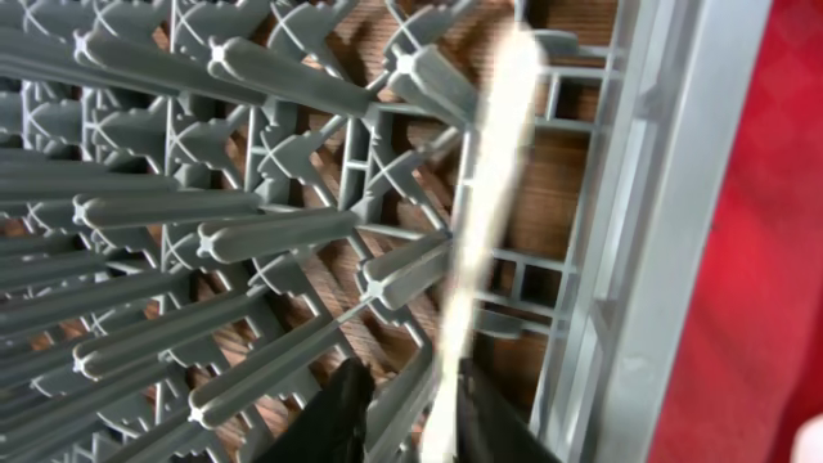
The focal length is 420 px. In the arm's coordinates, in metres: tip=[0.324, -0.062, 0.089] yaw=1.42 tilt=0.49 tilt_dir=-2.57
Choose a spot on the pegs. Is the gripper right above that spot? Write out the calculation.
Pegs: at (153, 205)
Going straight down, the gripper lands at: (477, 296)
Gap right in the image ≈ -0.109 m
Gap up in the image ≈ 0.038 m
Image right, in the arm's axes = (cos(yaw), sin(yaw)) = (cos(1.42), sin(1.42)) = (0.150, 0.989)
Image up, in the arm's axes = (-sin(yaw), cos(yaw)) = (-0.989, 0.150)
Move = gap right × image right + gap up × image up = -0.109 × (0.150, 0.989) + 0.038 × (-0.989, 0.150) = (-0.054, -0.102) m
New position = tip + move = (0.324, -0.062) + (-0.054, -0.102) = (0.270, -0.164) m
Length of the move = √((-0.054)² + (-0.102)²) = 0.115 m
Lined up (within 0.02 m)? 0.115 ≥ 0.02, so no
